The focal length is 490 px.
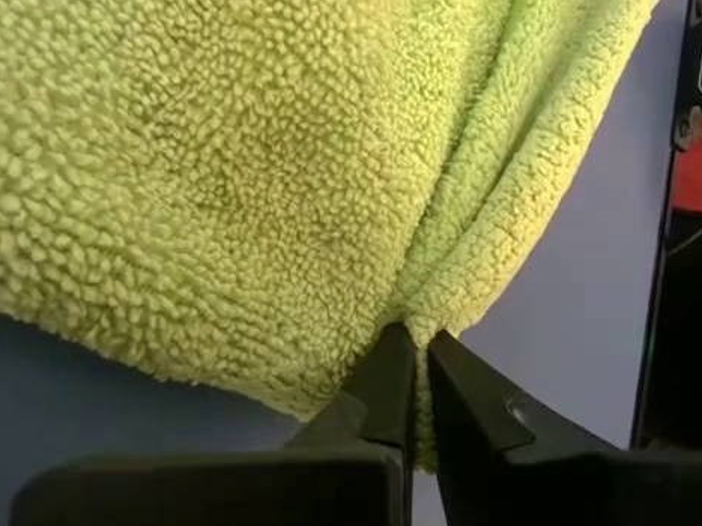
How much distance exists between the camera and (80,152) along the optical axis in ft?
0.238

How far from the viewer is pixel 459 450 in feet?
0.239

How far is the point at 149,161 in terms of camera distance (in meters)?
0.081

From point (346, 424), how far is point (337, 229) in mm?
46

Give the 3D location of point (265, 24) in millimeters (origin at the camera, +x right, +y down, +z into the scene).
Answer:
(-15, -43, 89)

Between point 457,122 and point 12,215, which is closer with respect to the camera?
point 12,215

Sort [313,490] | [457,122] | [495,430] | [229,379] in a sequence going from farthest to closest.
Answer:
[457,122] → [229,379] → [495,430] → [313,490]

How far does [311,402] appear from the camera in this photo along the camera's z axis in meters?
0.100

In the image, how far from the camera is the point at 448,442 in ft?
0.259

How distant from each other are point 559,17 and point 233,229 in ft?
0.367

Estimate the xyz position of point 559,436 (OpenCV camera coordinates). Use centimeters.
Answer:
(2.6, 2.2, 6.0)

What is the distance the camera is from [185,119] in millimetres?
84

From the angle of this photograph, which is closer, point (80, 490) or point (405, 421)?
point (80, 490)

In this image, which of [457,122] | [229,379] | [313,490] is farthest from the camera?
[457,122]

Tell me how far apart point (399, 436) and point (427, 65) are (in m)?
0.091

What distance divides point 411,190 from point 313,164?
0.026m

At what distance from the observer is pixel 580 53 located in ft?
0.431

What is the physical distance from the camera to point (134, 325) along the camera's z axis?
76 mm

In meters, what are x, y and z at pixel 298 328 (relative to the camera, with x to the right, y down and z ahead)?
(-0.010, 0.013, 0.094)

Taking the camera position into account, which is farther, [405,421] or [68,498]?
[405,421]

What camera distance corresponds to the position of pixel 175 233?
80 millimetres

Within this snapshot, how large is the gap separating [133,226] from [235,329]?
0.024 meters
